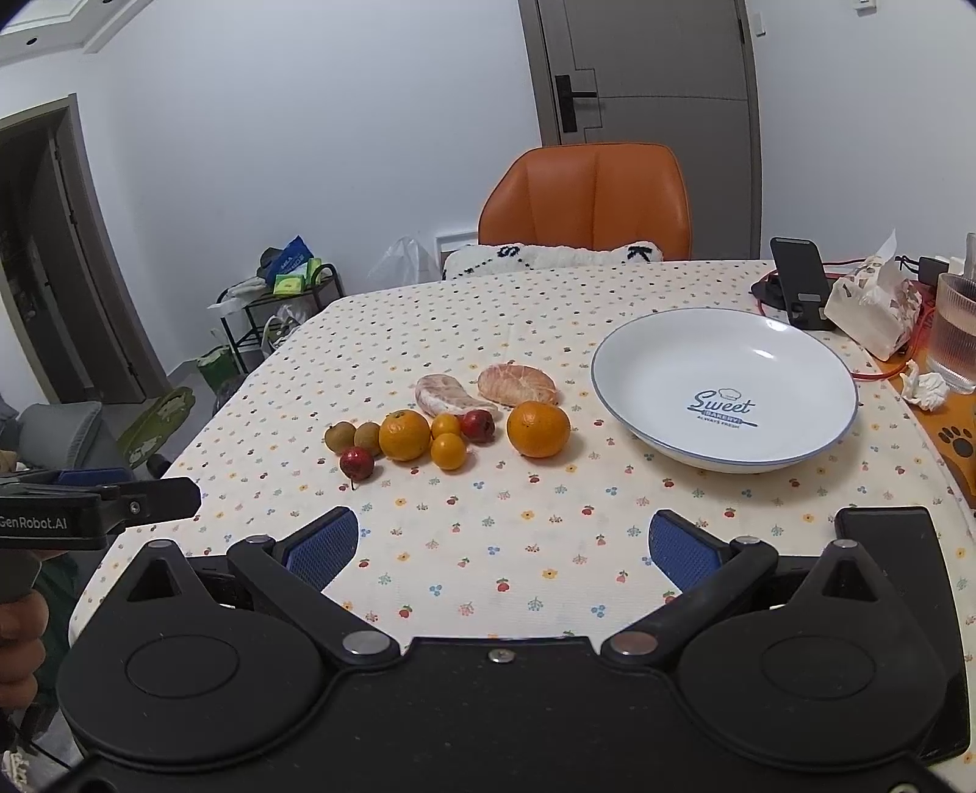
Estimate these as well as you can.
**Along the viewing direction, how far away is the white plate near column 723, row 389? Report lengths in cm.**
33.5 centimetres.

**is the orange near column 537, row 427 over 6.4 centimetres wide**
No.

**If I'm looking through this camera, how far away is the orange near column 537, row 427? Report lengths in cm.**
29.8 centimetres.

